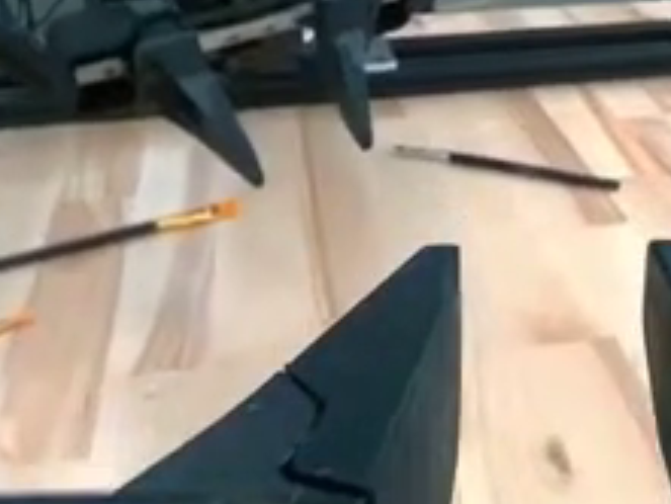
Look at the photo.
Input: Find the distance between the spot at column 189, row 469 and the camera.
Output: 6.5 cm.
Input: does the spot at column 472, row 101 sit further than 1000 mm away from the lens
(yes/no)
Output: No.
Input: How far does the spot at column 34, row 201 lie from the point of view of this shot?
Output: 58.7 cm.
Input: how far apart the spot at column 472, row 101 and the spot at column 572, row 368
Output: 30.1 cm.
